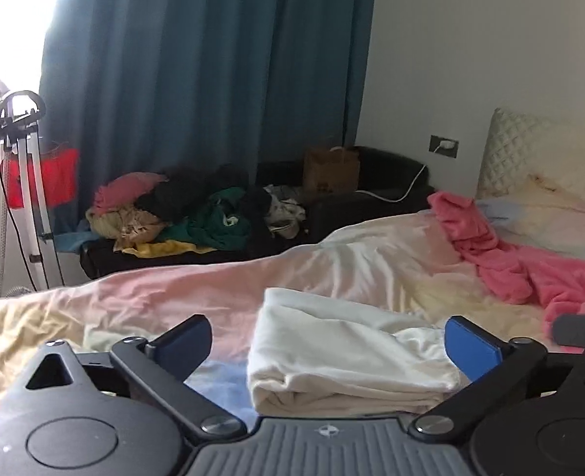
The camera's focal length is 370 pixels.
[request] How far from the camera would you say point (x=95, y=83) is? Round it.
[reply] 5ft
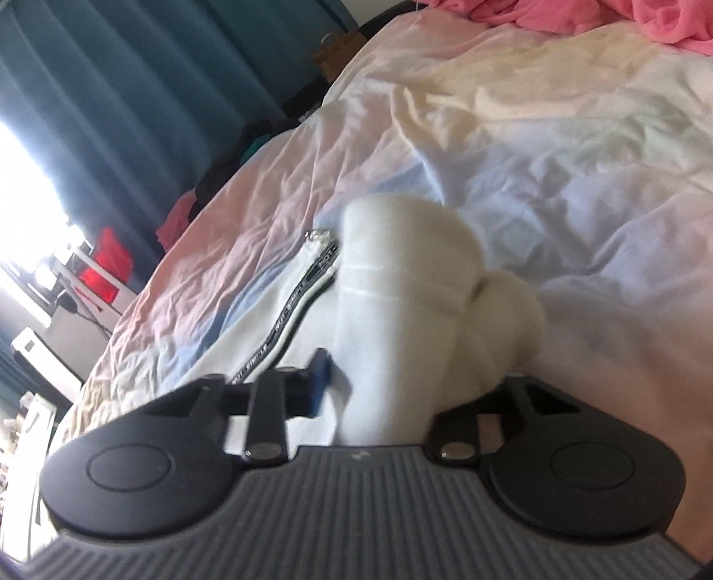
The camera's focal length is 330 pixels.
[request] How far from the camera would you say point (x=83, y=282) is? Round it.
[reply] 3ft
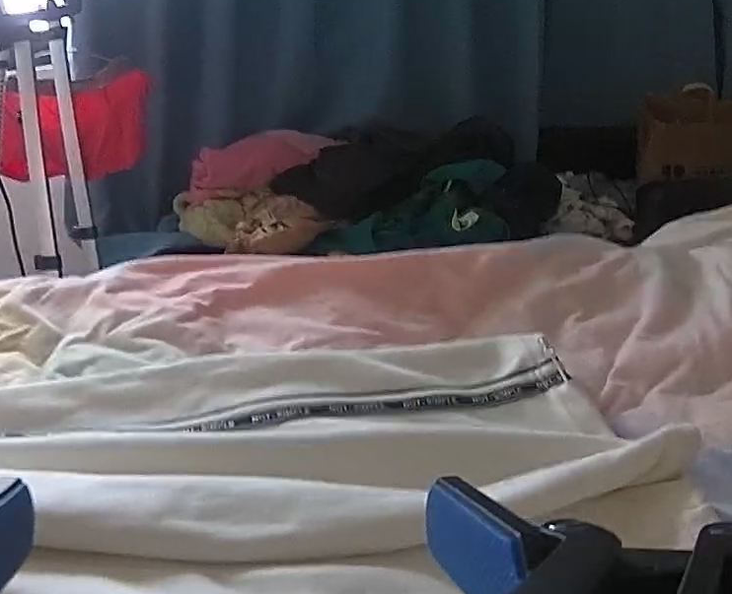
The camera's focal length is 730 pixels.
[request] How far from the camera would you say point (x=274, y=4) is? Round it.
[reply] 5ft
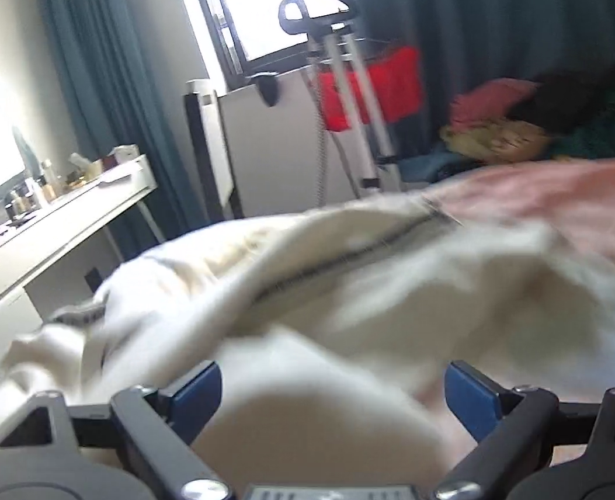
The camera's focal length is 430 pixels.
[request] How far from the camera would you say point (x=407, y=85) is? Round it.
[reply] 4ft
